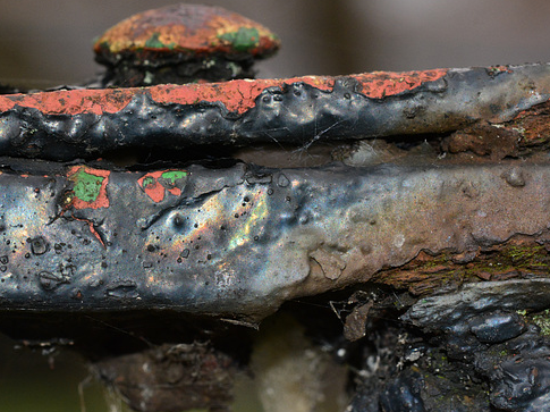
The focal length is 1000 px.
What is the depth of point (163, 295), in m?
0.089
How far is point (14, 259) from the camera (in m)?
0.089
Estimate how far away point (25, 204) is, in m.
0.090
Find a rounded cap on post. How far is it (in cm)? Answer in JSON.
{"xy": [183, 47], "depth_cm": 11.7}
